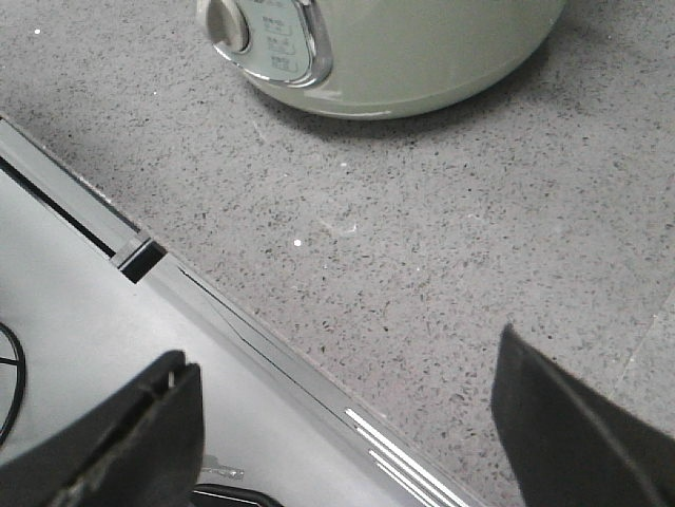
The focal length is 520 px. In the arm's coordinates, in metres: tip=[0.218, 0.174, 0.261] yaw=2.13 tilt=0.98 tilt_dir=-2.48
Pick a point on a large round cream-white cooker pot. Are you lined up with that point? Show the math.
Large round cream-white cooker pot: pixel (345, 58)
Going straight down, the gripper lands at: (396, 496)
Offset right in the picture ≈ -0.006 m
Offset up in the picture ≈ 0.208 m
Picture right, in the arm's axes = (cos(yaw), sin(yaw)) = (cos(2.13), sin(2.13)) = (-0.531, 0.848)
Picture up, in the arm's axes = (-sin(yaw), cos(yaw)) = (-0.848, -0.531)
Move = offset right * picture right + offset up * picture up = -0.006 * (-0.531, 0.848) + 0.208 * (-0.848, -0.531) = (-0.173, -0.116) m
New position = tip + move = (0.218, 0.174) + (-0.173, -0.116) = (0.045, 0.058) m
Length of the move = sqrt((-0.173)^2 + (-0.116)^2) = 0.208 m
Lined up (within 0.02 m)? 0.208 >= 0.02, so no
